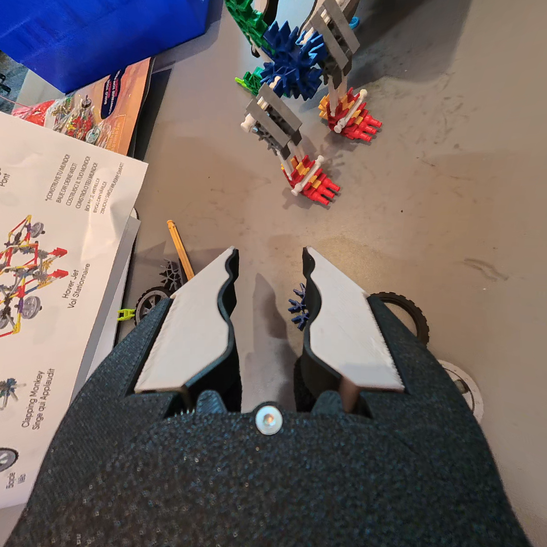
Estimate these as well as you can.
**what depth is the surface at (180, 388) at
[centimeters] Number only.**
6.2

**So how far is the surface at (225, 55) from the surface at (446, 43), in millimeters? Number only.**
214

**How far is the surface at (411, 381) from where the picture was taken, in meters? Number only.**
0.063

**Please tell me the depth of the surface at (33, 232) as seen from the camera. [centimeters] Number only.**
10.5

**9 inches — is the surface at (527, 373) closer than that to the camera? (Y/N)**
Y.

